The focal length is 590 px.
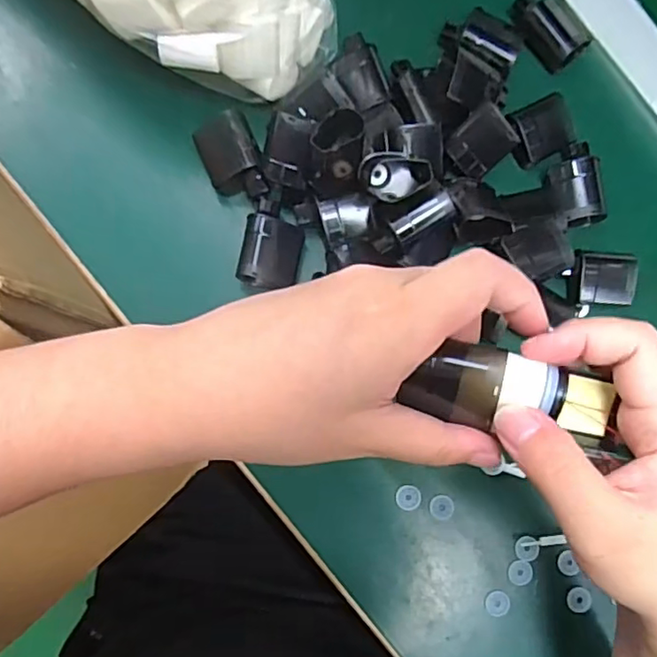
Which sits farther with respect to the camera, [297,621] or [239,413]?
[297,621]

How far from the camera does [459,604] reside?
0.374 metres

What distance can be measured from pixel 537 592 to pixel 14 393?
332 millimetres

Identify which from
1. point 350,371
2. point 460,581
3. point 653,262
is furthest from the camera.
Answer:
point 653,262

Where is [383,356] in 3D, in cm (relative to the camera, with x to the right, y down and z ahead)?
(2.1, 1.1, 21.3)

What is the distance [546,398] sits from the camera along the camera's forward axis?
22.7cm

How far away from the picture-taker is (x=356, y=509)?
1.288ft

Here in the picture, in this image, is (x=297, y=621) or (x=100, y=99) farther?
(x=100, y=99)

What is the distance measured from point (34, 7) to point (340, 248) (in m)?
0.260

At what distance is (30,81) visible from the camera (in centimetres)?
45.5

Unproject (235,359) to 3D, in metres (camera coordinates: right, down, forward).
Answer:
(-0.033, 0.013, 0.223)

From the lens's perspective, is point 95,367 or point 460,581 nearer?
point 95,367

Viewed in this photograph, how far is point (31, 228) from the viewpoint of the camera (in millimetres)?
406

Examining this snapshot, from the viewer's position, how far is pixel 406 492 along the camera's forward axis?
39.0 cm

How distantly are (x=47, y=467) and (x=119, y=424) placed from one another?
0.029 metres

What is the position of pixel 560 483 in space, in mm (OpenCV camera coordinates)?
(88, 59, 208)

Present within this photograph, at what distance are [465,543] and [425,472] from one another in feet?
0.187

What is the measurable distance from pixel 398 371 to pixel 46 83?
362mm

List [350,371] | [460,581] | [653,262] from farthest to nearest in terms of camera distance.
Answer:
[653,262], [460,581], [350,371]

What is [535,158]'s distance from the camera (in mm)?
432

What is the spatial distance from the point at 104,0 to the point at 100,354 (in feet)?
0.772

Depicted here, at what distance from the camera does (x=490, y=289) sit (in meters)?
0.217

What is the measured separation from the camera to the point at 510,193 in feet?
1.394
